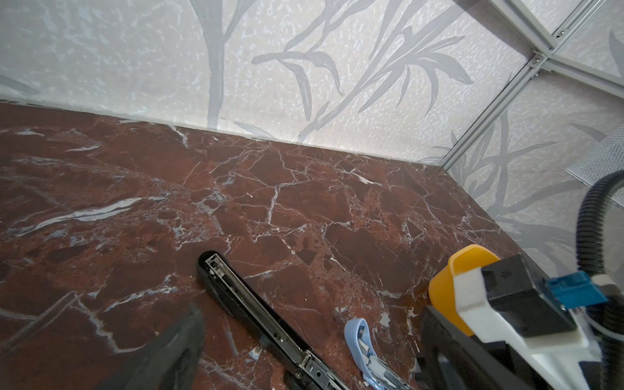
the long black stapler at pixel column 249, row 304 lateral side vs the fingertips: left
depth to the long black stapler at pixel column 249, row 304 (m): 0.219
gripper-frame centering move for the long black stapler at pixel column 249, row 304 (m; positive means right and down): [-0.059, 0.102]
